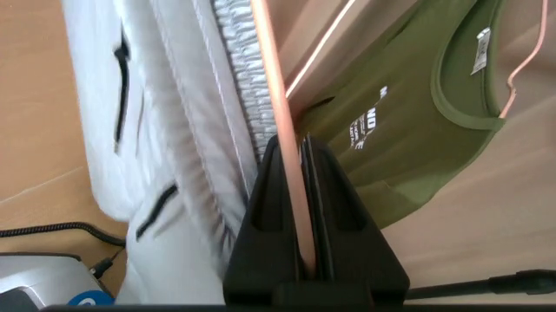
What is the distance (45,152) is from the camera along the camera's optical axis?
37.34 inches

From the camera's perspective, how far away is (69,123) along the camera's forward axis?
1017 mm

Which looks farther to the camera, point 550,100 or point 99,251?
point 99,251

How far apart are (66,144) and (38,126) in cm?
11.7

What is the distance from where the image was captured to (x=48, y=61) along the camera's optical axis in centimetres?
108.2

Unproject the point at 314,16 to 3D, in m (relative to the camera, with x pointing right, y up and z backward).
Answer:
(0.089, 0.318, -0.636)

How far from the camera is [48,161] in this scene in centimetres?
93.5

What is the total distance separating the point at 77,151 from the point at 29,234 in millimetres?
305

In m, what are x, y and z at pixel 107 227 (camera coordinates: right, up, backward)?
(-0.536, -0.228, -0.885)

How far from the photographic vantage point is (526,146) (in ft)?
1.798

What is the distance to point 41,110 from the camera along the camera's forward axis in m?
1.002

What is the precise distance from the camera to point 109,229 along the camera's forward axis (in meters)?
0.886

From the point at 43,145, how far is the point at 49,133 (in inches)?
1.83

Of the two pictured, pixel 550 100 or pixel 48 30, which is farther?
pixel 48 30

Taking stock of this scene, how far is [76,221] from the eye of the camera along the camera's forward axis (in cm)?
86.0

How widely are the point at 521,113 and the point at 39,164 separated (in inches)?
51.91

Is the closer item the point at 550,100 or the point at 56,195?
the point at 550,100

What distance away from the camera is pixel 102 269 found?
2.170 ft

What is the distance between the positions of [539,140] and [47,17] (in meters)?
1.672

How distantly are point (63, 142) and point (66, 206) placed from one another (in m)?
0.253

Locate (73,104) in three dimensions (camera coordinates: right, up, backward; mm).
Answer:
(-766, 196, -1050)
